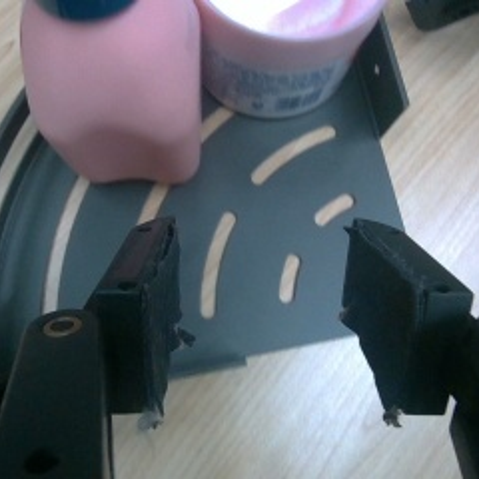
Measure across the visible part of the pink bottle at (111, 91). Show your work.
Actual size ≈ 6.3 cm
Opposite edges: (26, 91), (200, 91)
Size in the image = 200 - 26 = 174 px
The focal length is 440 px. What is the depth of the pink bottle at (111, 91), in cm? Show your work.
Distance = focal length · actual size / size in the image = 440 · 6.3 / 174 = 15.9 cm
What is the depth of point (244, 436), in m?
0.21
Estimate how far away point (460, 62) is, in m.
0.26
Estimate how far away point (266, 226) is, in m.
0.23
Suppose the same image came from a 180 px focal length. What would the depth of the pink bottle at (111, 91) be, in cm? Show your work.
Distance = focal length · actual size / size in the image = 180 · 6.3 / 174 = 6.5 cm
